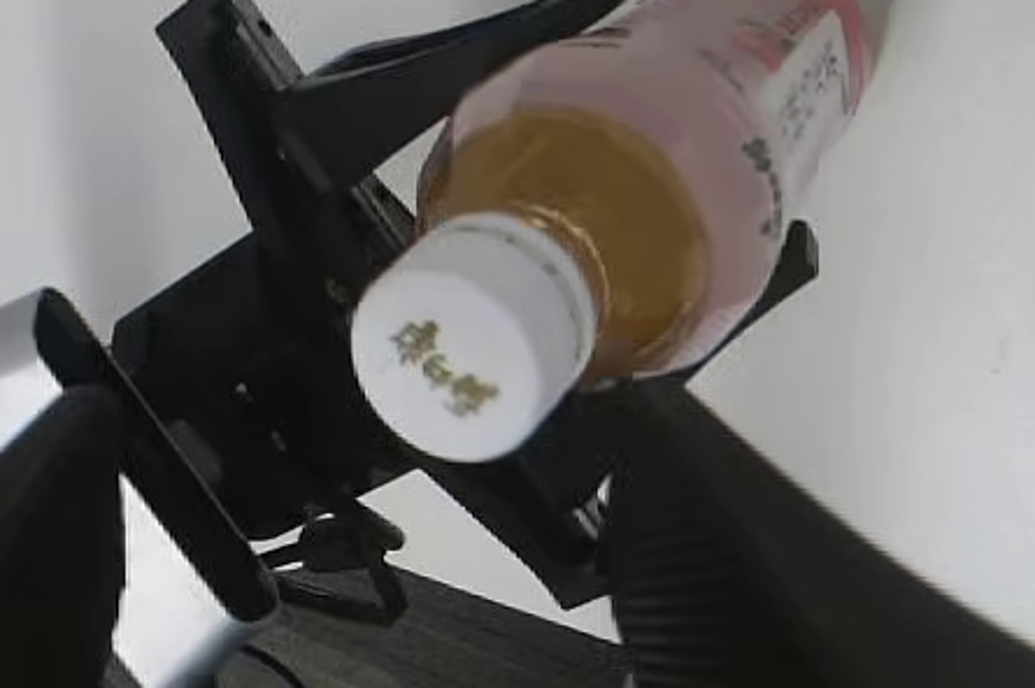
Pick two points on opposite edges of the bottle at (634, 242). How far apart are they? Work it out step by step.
Physical span ≈ 5.2 cm
Opposite edges: (530, 54), (701, 361)
Apparent span = √((701 - 530)² + (361 - 54)²) = 351 px
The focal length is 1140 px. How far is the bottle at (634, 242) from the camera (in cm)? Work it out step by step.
Distance = focal length × physical span / apparent span = 1140 × 5.2 / 351 = 16.9 cm
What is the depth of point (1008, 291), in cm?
32.7
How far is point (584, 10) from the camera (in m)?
0.20
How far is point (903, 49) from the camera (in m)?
0.32
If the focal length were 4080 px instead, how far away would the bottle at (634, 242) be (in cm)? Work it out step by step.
Distance = focal length × physical span / apparent span = 4080 × 5.2 / 351 = 60.4 cm
